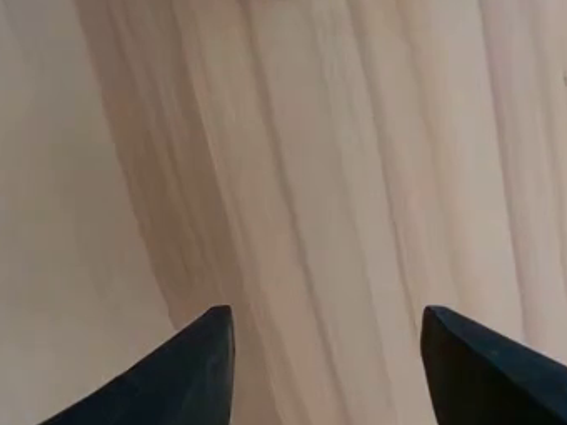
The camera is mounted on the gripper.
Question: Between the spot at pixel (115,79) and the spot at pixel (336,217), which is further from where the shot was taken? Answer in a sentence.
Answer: Between the spot at pixel (115,79) and the spot at pixel (336,217), the one that lies farther from the camera is the spot at pixel (336,217).

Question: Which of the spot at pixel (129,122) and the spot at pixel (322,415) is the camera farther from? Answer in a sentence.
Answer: Between the spot at pixel (129,122) and the spot at pixel (322,415), the greater distance from the camera belongs to the spot at pixel (322,415).

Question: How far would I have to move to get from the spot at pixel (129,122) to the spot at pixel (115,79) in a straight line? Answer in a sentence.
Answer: The spot at pixel (129,122) and the spot at pixel (115,79) sit about 1.4 cm from each other.

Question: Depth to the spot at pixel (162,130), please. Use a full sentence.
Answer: The camera's distance to the spot at pixel (162,130) comes out to 17.5 cm.

